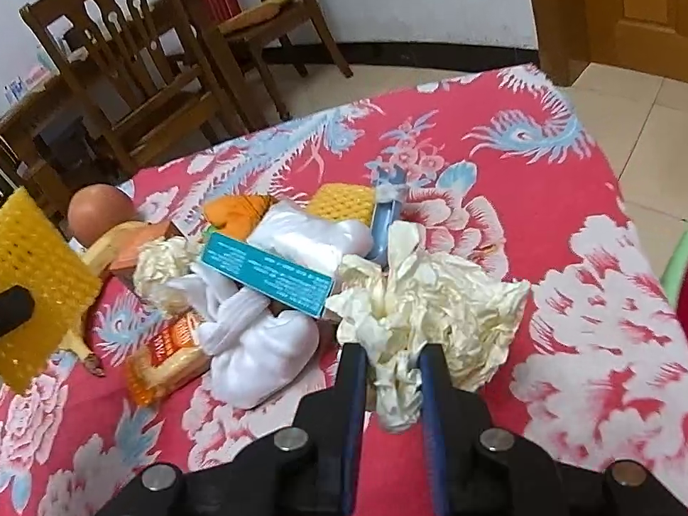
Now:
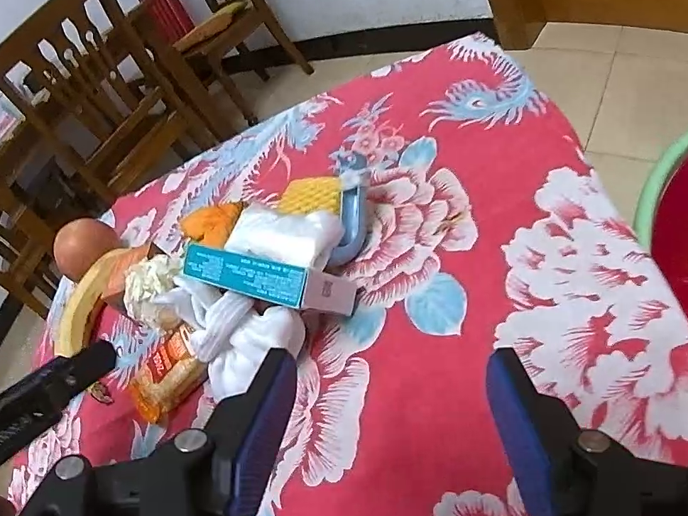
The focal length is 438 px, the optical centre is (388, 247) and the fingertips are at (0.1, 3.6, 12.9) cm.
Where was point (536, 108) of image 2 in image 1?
[581, 151]
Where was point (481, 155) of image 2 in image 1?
[520, 189]
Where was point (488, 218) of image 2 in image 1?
[521, 254]
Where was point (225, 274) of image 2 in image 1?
[246, 269]
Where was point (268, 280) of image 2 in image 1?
[290, 283]
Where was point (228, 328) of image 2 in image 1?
[240, 326]
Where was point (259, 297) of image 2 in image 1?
[277, 299]
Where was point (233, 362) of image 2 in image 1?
[239, 361]
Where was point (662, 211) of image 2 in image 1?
out of view
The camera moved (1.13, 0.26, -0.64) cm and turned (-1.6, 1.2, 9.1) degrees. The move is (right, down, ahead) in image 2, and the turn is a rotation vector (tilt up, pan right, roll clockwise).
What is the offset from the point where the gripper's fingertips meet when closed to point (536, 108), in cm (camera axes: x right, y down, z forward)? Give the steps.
Same point in image 1: (581, 151)
Lens distortion: too large to triangulate
Estimated depth: about 29.3 cm
Right of the camera: about 10.7 cm
Down from the camera: about -10.1 cm
Offset = (right, down, depth) - fingertips = (10.7, -10.1, 29.3) - (0.1, 3.6, 12.9) = (10.6, -13.7, 16.4) cm
Is that point where the fingertips would close? no
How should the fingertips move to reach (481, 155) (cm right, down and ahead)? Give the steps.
Same point in image 1: (520, 189)
Lens distortion: too large to triangulate
Estimated depth: about 28.4 cm
Right of the camera: about 6.2 cm
Down from the camera: about -6.2 cm
Offset = (right, down, depth) - fingertips = (6.2, -6.2, 28.4) - (0.1, 3.6, 12.9) = (6.1, -9.8, 15.5) cm
Is that point where the fingertips would close? no
